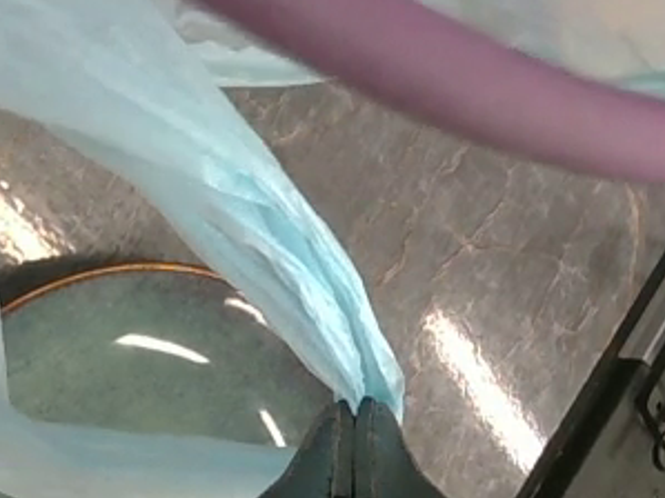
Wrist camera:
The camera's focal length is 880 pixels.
Can you tell if pixel <523, 421> is more than 30 cm away from the camera? Answer yes or no.
yes
What distance is pixel <505, 263> from the camera at? Tell me briefly.
47.6 cm or so.
How far are pixel <505, 263> and pixel <332, 216> from each other? Tell me briefly.
~12.5 cm
Is pixel <36, 310> at a shallower depth than pixel <599, 307>? Answer yes or no.
yes
Is pixel <332, 216> nearer the camera than pixel <528, 303> is? Answer yes or no.
yes
Estimate the camera's range to pixel <463, 312>. Tell me briefly.
Roughly 45.5 cm from the viewpoint.
